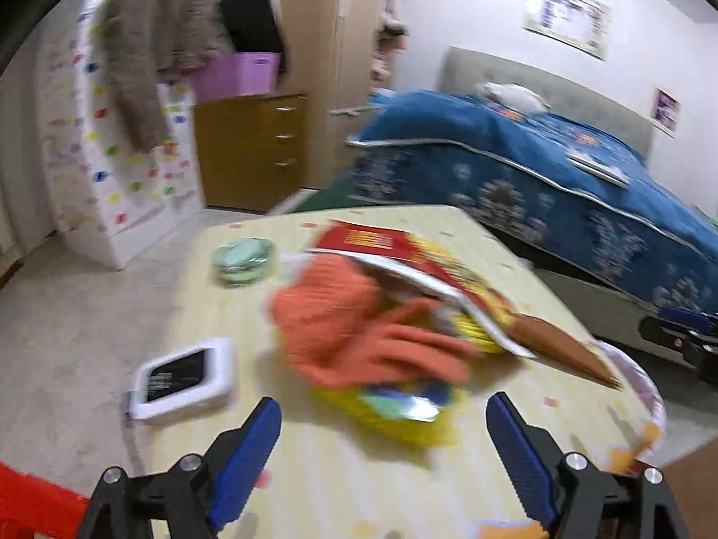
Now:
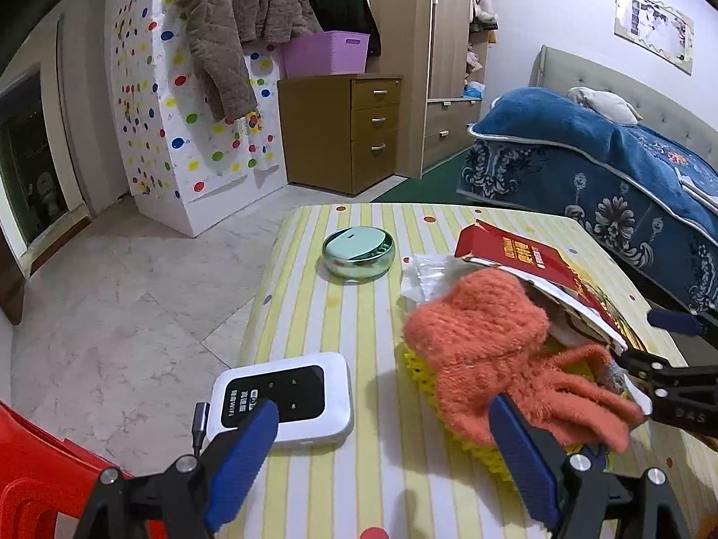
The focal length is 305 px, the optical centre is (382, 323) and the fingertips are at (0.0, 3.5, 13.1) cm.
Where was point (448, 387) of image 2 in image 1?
[290, 345]
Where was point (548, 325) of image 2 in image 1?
[378, 289]
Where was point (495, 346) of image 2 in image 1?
[323, 308]
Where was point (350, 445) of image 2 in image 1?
[236, 407]
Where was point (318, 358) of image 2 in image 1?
[207, 342]
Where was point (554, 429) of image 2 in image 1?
[385, 368]
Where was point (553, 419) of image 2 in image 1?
[385, 361]
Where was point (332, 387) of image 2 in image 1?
[218, 361]
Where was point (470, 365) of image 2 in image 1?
[303, 324]
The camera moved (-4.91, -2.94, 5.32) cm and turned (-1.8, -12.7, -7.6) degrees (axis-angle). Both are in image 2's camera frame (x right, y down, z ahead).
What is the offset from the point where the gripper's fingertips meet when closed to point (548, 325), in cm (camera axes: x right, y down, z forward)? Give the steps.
Same point in image 1: (378, 289)
Lens distortion: too large to triangulate
Estimated depth: about 14.4 cm
Right of the camera: about 8.7 cm
Down from the camera: about 0.1 cm
Offset = (right, down, depth) - fingertips = (8.7, 0.1, 14.4) - (0.0, 3.5, 13.1) = (8.7, -3.4, 1.3) cm
Would closing now pinch that exact spot? no
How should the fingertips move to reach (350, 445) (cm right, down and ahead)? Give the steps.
Same point in image 1: (236, 407)
Lens distortion: significant, but it mostly cancels in the depth
Corrected for the turn = (236, 407) rotated by (1.8, 12.7, 7.6) degrees = (305, 377)
Parallax in y = 377 - 445 = -68 px
Pixels from centre = 377 - 323 = 54 px
Depth = (focal length * move down - pixels from centre * move ahead) / parallax = (305 * (-2.94) - 54 * 5.32) / (-68) = (-896.7 - 287.28) / (-68) = -1183.98 / (-68) = 17.4 cm
Right of the camera: about -2.0 cm
Down from the camera: about 7.4 cm
Offset = (right, down, depth) - fingertips = (-2.0, 7.4, 17.4) - (0.0, 3.5, 13.1) = (-2.0, 3.9, 4.3) cm
Would closing now pinch that exact spot? no
